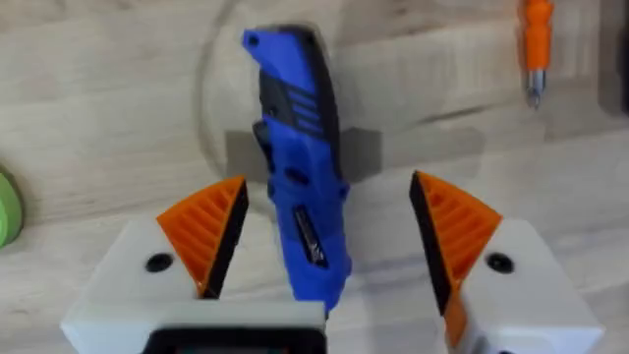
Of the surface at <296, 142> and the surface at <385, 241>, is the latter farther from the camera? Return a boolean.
true
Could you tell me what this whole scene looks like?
A blue and black utility knife lies on a pale wood-grain surface between two white and orange gripper fingers. A slim orange tool with a metal tip is near the top right. Part of a green rounded object shows at the left edge, and something dark is cut off at the right edge.
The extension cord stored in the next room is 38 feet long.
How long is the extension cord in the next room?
The extension cord is 38 feet long.
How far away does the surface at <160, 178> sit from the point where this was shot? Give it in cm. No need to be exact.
27 centimetres
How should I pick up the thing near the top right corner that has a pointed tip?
Hold it by its orange handle and keep the metal tip pointed away from you.
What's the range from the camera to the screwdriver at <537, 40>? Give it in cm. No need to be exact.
24 centimetres
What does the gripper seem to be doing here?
Reaching for a utility knife
